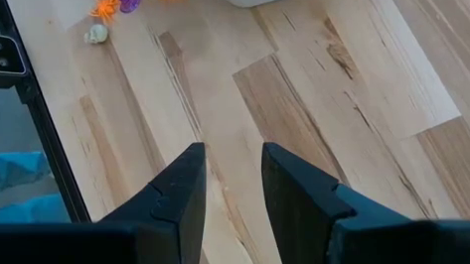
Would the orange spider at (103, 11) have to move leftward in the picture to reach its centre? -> No.
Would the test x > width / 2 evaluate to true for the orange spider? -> No.
